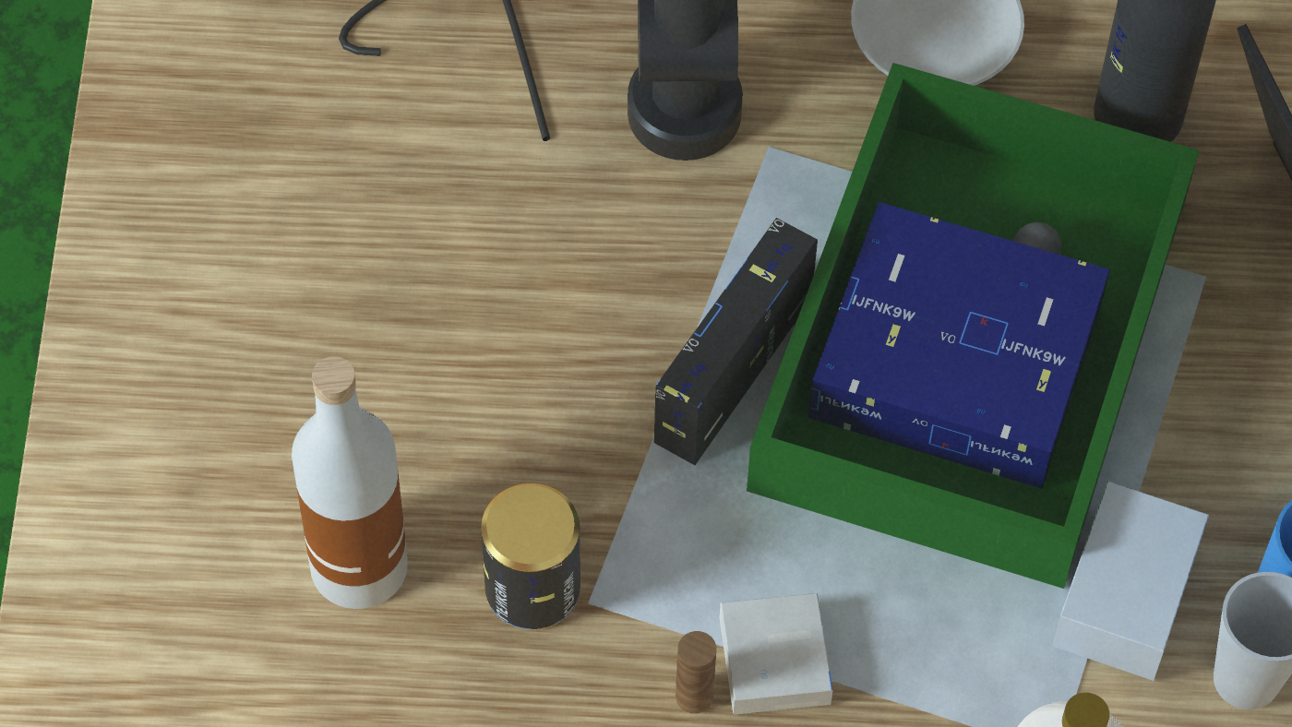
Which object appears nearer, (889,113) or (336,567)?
(336,567)

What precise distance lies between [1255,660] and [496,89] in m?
0.82

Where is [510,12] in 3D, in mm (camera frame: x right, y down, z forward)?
(-115, -300, 2924)

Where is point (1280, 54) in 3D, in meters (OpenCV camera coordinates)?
(0.541, -0.263, 2.920)

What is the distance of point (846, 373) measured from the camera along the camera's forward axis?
2.68 meters

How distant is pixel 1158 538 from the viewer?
103.41 inches

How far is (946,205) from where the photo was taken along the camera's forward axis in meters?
2.83

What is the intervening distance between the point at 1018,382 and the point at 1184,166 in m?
0.24

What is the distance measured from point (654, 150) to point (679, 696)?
0.50 m

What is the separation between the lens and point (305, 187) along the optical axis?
2.84 metres

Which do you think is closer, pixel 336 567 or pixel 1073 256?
pixel 336 567

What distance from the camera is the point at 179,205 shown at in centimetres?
283.1

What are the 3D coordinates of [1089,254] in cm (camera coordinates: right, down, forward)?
(36.4, -9.0, 281.3)

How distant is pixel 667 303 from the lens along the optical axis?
2.79 meters

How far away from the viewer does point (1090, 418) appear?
2.74 m

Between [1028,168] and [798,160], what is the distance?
192 millimetres

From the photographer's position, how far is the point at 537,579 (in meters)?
2.56

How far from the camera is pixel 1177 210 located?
9.023ft

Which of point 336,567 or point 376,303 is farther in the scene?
point 376,303

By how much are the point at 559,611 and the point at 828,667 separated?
0.690ft

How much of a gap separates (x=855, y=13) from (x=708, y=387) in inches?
16.91
